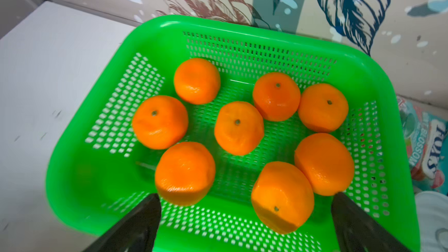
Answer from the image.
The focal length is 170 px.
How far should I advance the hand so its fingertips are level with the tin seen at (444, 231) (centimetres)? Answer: approx. 5 cm
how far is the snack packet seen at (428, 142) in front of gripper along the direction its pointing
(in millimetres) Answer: approx. 152 mm
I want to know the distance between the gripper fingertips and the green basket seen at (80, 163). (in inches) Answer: approx. 8 in
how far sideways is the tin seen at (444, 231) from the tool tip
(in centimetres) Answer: right 22 cm
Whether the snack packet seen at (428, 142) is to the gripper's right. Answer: yes
